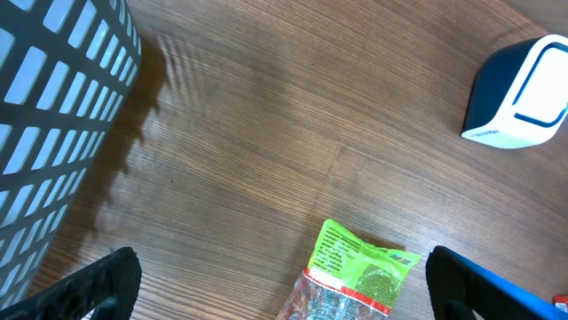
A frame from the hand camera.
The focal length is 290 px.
Q1. Give the depth of the spot at <488, 121> relative to the camera.
A1. 337 mm.

Q2. What's the distance from my viewpoint to the spot at <355, 204>?
A2. 359 mm.

Q3. Which object, the spot at <389, 252> or the spot at <17, 228>, has more distance to the camera?
A3. The spot at <389, 252>.

Q4. Please give distance of the spot at <17, 228> from the spot at <233, 37>.
A4. 257 mm.

Q5. What's the camera depth reading for the spot at <91, 258>?
A5. 301 mm.

Q6. Which is at a greater distance from the camera, the spot at <83, 84> or the spot at <233, 37>?
A6. The spot at <233, 37>.

